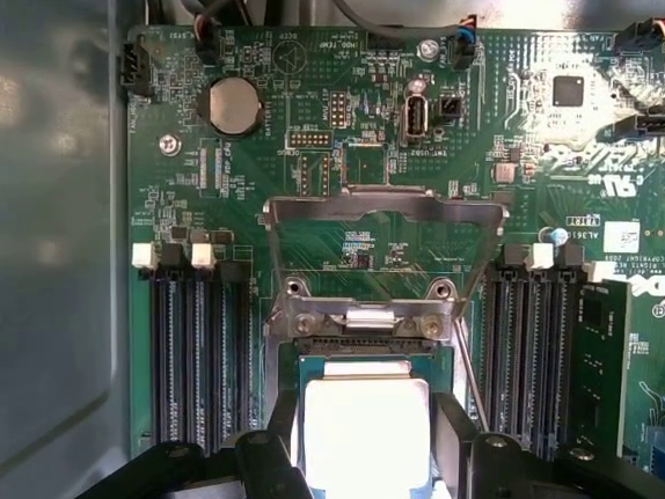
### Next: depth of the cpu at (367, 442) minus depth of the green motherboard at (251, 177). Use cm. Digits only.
-3.6

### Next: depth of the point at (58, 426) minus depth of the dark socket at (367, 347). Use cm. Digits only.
-3.0

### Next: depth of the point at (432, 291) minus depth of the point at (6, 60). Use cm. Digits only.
5.9

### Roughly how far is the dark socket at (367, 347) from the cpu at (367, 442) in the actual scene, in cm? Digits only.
3.7

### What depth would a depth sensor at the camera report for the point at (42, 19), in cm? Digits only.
12.5

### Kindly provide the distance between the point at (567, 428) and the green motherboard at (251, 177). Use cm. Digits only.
15.1

